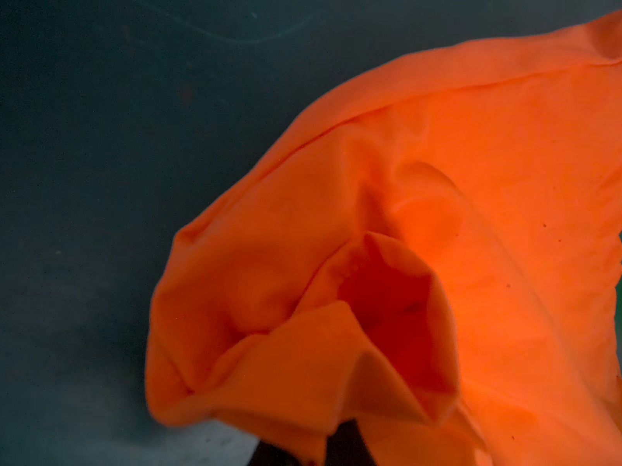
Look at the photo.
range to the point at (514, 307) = 14.0 cm
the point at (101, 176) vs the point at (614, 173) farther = the point at (614, 173)
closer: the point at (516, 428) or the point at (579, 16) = the point at (579, 16)
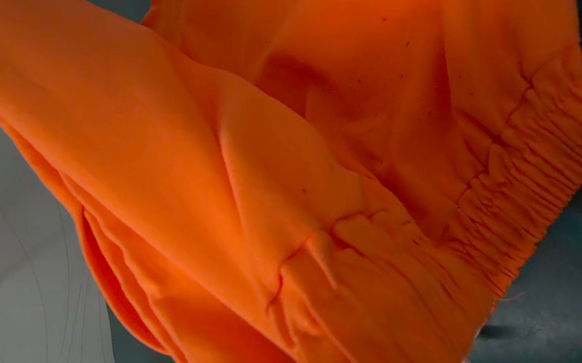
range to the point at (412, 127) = 17.3 cm
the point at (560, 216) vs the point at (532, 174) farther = the point at (560, 216)
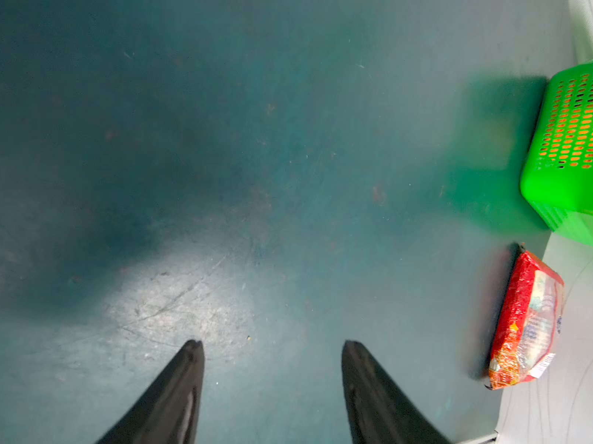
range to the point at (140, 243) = 11.6 cm
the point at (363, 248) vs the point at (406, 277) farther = the point at (406, 277)
